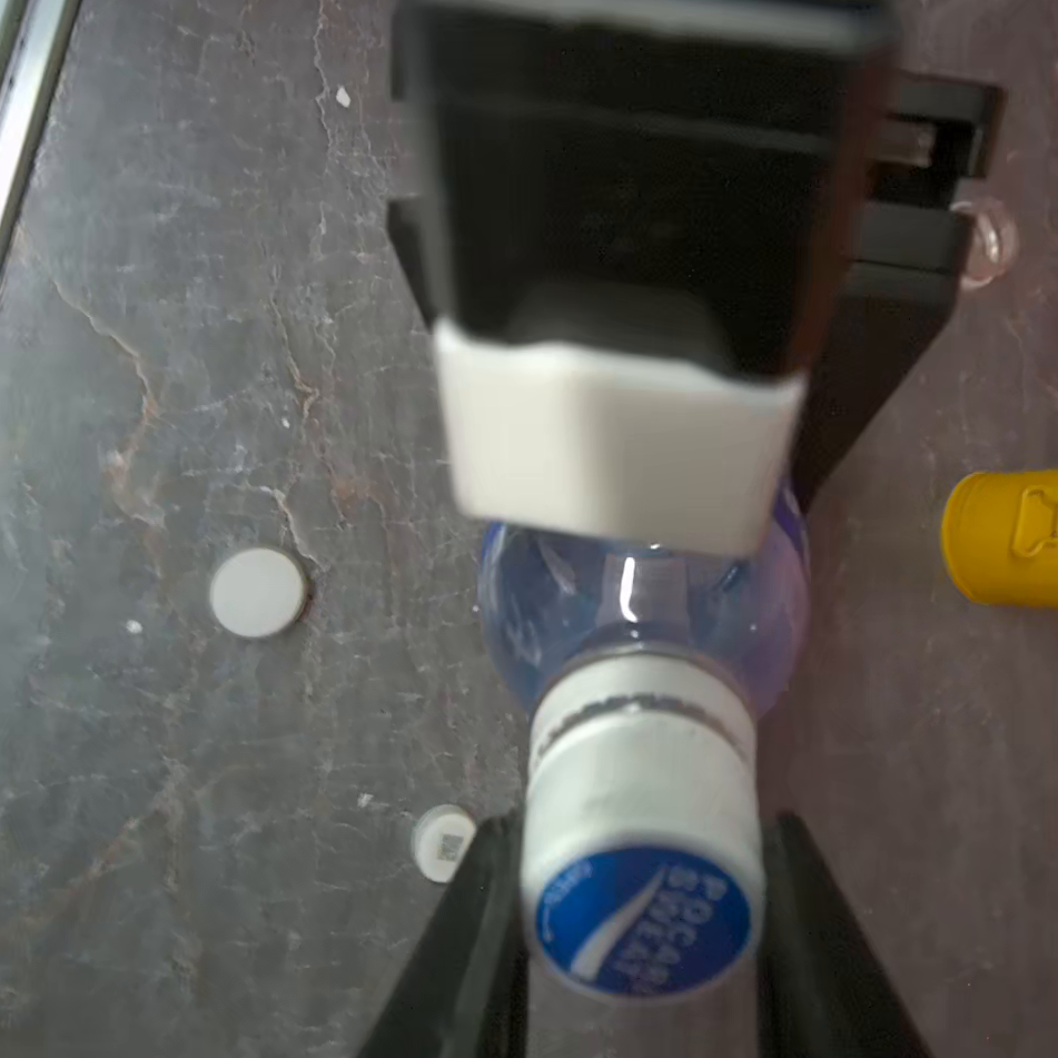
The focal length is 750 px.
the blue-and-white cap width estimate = 0.027 m
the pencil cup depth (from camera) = 0.483 m
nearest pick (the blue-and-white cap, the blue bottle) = the blue-and-white cap
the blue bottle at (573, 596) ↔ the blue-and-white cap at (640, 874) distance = 0.042 m
